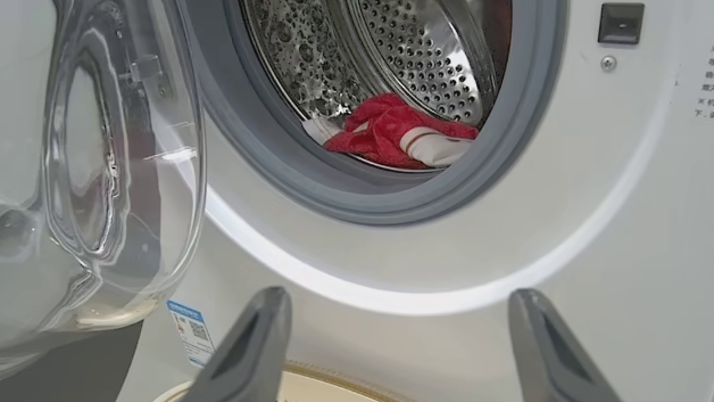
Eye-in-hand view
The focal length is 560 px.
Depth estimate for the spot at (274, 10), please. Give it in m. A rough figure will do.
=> The camera is 0.72 m from the spot at (274, 10).
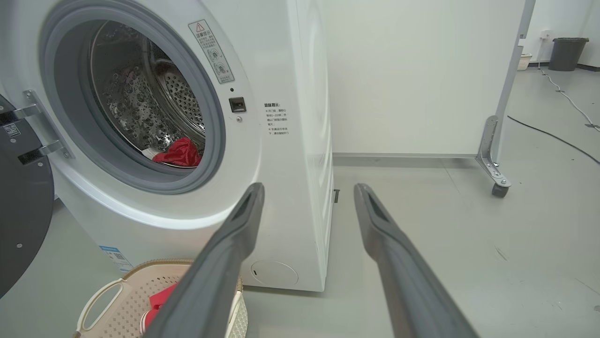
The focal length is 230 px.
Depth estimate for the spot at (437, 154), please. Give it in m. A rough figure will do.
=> The camera is 0.88 m from the spot at (437, 154).
